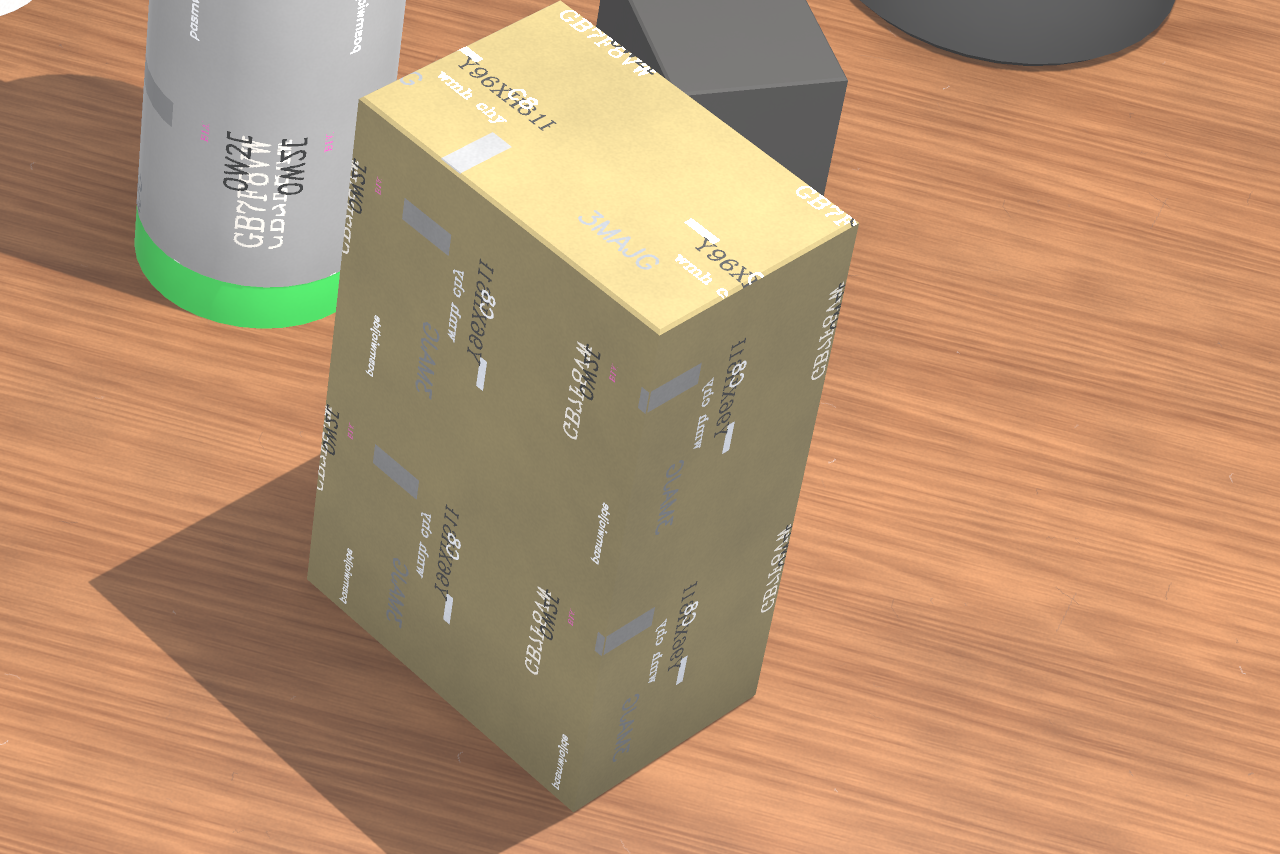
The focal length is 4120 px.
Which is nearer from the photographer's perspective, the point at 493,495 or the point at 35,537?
the point at 493,495

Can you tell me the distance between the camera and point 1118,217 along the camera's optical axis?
119.2 cm

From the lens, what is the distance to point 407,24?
121.4 centimetres

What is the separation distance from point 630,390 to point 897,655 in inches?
6.80

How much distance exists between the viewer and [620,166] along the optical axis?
93.0 centimetres

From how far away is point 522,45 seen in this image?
95.7cm

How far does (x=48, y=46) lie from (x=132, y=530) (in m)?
0.197

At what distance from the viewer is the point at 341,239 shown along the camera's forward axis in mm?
1100

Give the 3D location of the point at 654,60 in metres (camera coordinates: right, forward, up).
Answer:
(0.004, 1.109, 0.099)

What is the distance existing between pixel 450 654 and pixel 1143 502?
8.22 inches

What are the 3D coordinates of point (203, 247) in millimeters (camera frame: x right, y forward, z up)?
(-116, 1093, 48)

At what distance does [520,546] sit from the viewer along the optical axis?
3.168 feet

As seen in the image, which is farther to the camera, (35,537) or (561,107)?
(35,537)

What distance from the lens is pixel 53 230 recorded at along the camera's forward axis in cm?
112.8

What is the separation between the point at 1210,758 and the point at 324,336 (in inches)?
10.35

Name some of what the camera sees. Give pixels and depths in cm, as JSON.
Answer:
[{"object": "box", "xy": [570, 396], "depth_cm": 92.5}]

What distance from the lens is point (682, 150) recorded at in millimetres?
937

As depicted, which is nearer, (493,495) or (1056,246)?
(493,495)
